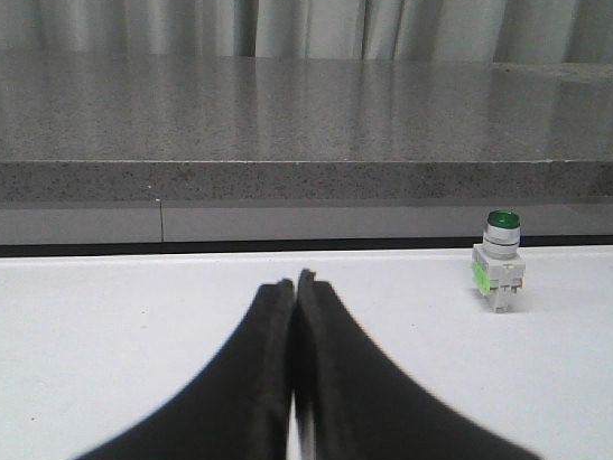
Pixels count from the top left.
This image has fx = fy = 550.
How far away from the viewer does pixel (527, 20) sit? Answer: Close to 118.8 cm.
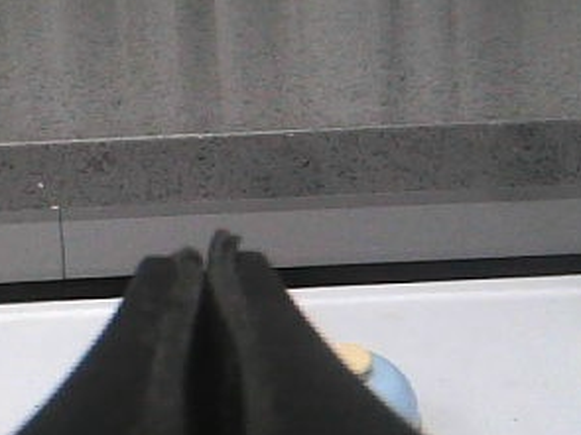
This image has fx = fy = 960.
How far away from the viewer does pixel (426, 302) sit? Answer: Close to 54.7 cm.
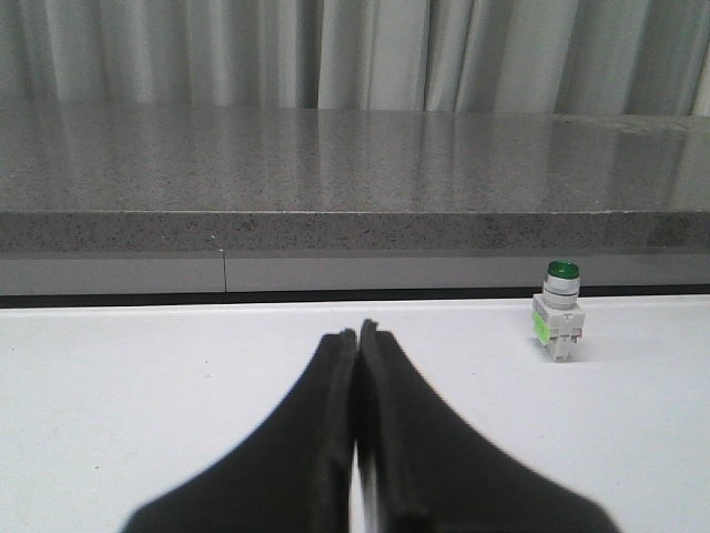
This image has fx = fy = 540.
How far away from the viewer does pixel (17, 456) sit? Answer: Close to 34.1 cm.
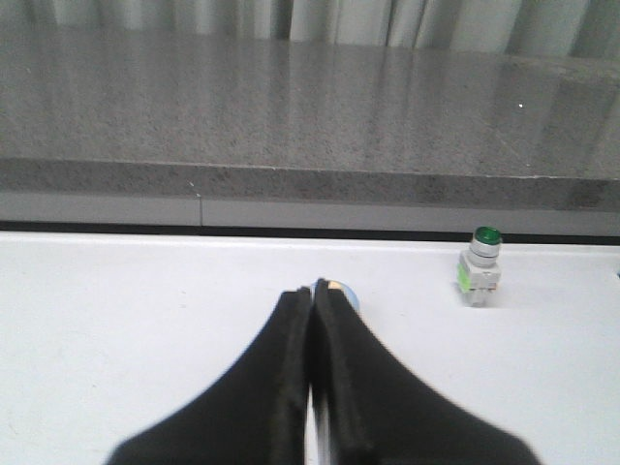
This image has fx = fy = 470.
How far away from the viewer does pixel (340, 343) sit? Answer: Close to 8.9 cm.
